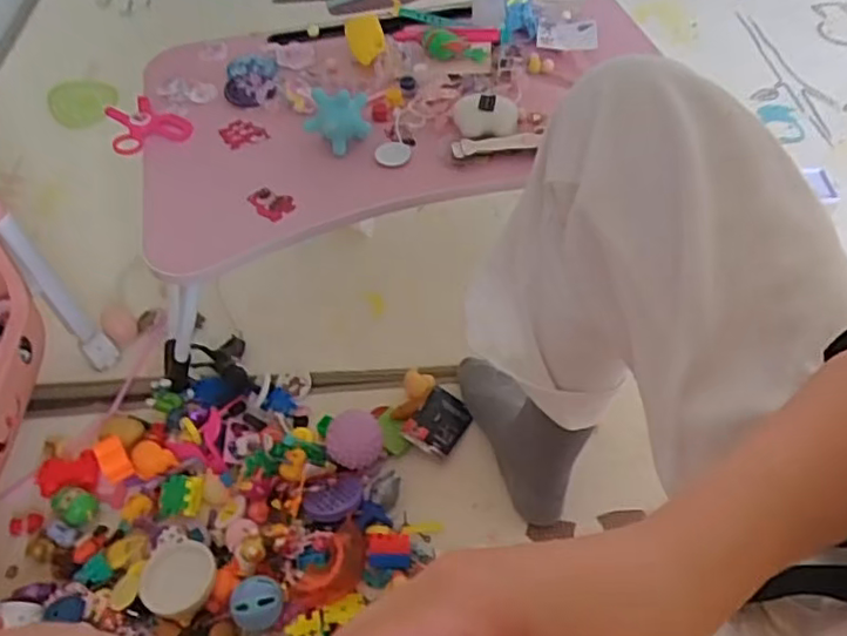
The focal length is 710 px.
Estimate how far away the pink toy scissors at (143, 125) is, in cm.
75.9
